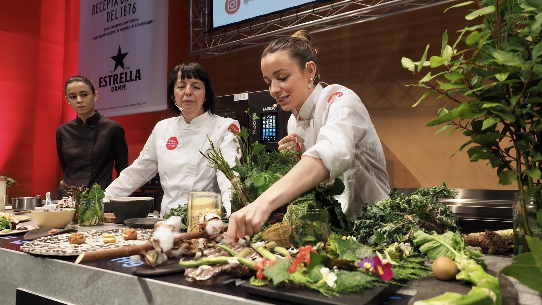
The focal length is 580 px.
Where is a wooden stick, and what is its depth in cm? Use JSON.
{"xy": [131, 249], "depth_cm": 170.7}
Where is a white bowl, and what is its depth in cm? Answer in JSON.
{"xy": [53, 218], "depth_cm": 239.6}
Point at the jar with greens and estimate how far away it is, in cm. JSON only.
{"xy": [91, 206], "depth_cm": 259.4}
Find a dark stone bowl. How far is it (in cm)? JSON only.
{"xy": [131, 207], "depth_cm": 261.6}
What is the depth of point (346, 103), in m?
2.485
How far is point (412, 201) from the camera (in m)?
2.014
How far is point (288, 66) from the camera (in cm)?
272.0
